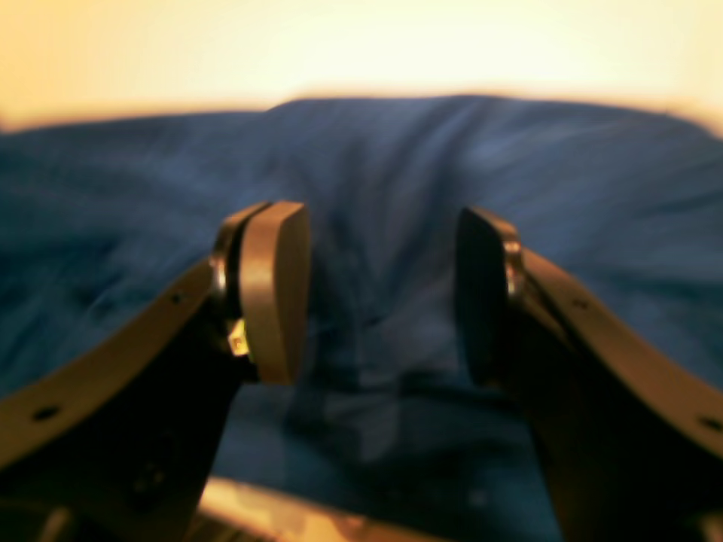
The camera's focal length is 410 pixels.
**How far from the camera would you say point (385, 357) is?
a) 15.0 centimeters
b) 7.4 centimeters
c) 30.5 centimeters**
a) 15.0 centimeters

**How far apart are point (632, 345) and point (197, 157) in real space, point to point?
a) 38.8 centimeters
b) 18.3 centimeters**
b) 18.3 centimeters

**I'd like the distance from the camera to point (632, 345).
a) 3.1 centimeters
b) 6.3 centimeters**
b) 6.3 centimeters

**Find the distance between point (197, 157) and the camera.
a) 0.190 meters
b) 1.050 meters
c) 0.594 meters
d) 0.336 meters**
a) 0.190 meters

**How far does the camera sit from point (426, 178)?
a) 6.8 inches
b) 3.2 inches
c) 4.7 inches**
a) 6.8 inches

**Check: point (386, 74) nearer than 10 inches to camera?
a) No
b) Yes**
b) Yes

